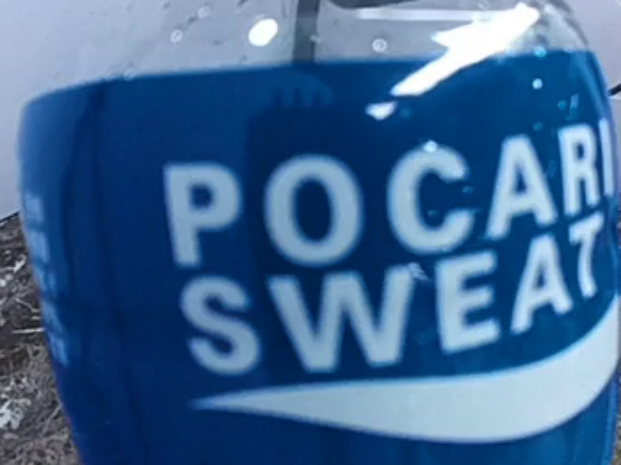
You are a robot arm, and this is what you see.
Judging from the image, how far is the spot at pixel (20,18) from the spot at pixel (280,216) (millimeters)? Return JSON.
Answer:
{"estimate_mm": 659}
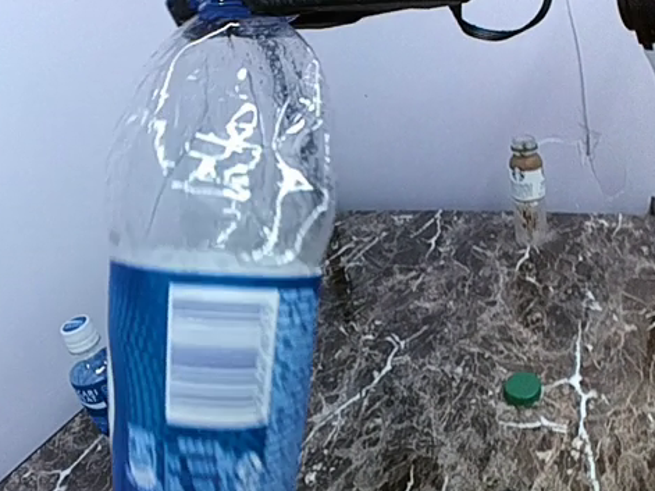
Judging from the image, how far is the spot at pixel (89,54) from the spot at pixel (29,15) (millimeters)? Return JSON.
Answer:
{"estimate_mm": 116}
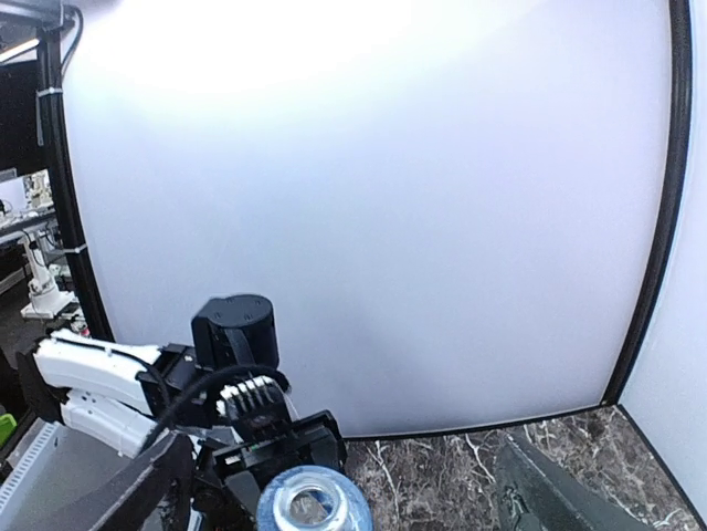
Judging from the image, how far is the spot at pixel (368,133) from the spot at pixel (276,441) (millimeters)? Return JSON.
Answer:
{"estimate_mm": 379}
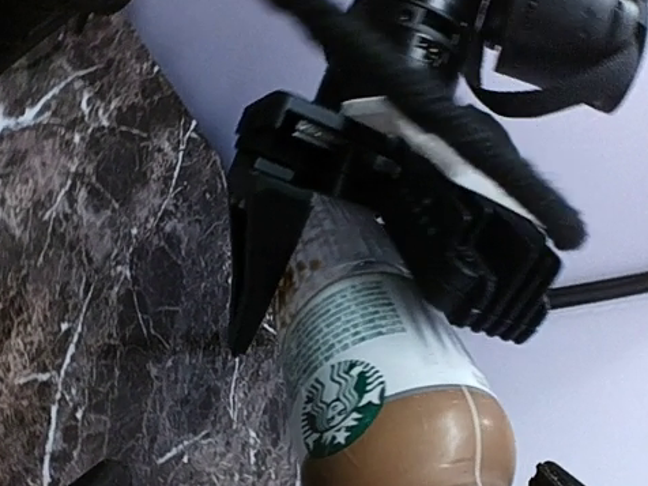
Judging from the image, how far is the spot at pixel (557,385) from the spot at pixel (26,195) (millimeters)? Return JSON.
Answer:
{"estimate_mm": 766}
